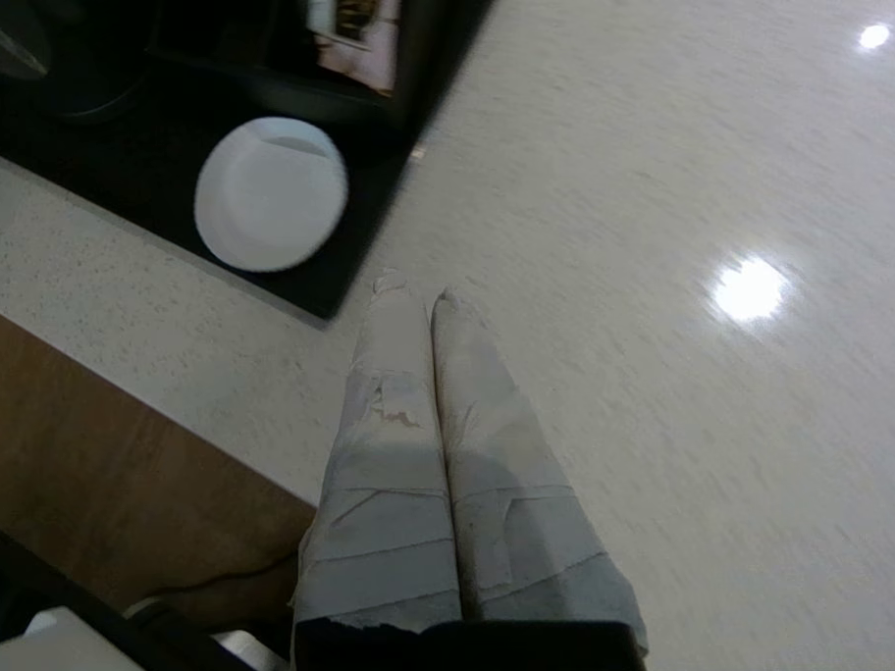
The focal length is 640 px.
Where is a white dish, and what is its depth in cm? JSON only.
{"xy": [272, 192], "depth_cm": 41.3}
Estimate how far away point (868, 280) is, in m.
0.322
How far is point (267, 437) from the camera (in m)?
0.403
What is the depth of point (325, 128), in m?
0.396
